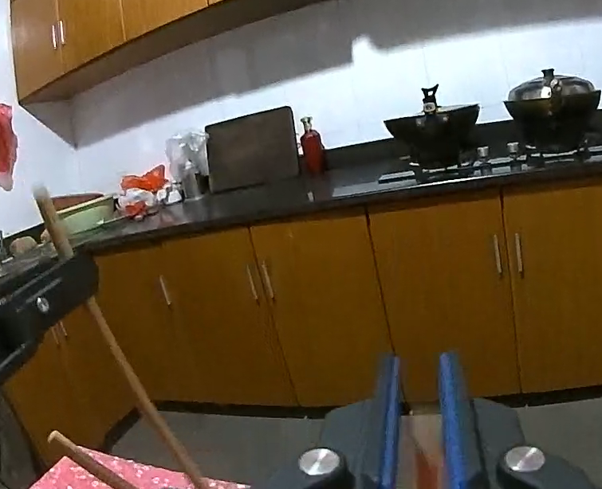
Need depth of pixel (344, 217) from the camera. In metres, please. Leave out the unit.
1.41
What's the camera's distance to pixel (295, 388)? In metres, please. Leave out the unit.
1.68
What's the depth of pixel (299, 344) in this frame? In metres, please. Leave out the unit.
1.60
depth of pixel (315, 134)
In metres, please. Leave out the unit.
1.91
In this picture, how far from the camera is pixel (360, 274)? In metres, please. Leave out the unit.
1.44
